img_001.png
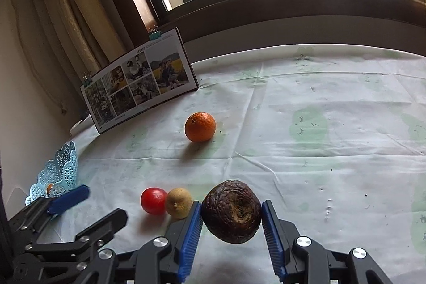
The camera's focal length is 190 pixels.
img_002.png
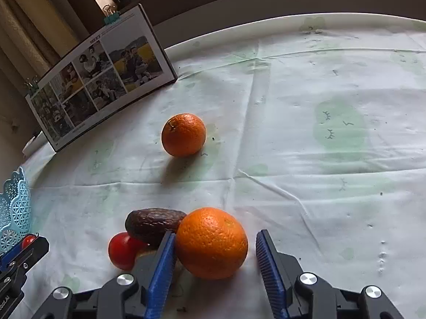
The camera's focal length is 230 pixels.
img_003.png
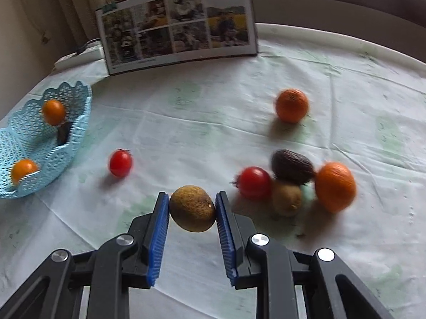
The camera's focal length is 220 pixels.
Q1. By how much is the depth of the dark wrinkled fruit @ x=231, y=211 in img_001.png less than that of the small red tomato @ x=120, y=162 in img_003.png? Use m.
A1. 0.10m.

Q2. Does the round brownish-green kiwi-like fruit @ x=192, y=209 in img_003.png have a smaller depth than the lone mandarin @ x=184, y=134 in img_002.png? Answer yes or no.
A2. Yes.

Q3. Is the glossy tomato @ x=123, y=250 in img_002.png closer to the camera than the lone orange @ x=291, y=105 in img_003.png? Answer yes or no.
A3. Yes.

